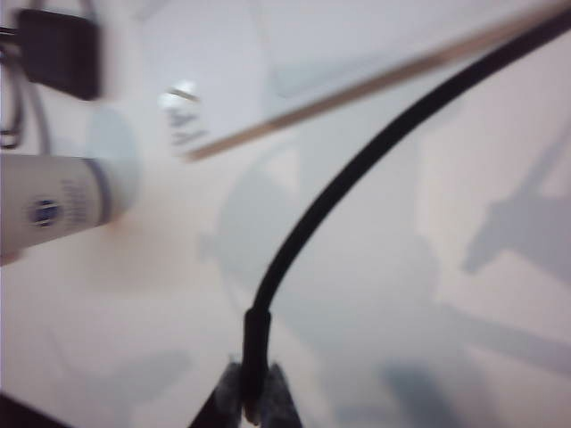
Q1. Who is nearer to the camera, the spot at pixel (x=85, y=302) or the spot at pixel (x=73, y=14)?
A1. The spot at pixel (x=73, y=14)

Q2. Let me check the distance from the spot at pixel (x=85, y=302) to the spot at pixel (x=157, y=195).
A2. 17.6 cm

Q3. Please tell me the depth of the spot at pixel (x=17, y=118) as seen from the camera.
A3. 39.3 cm

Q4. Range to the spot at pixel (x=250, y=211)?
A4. 23.3 cm

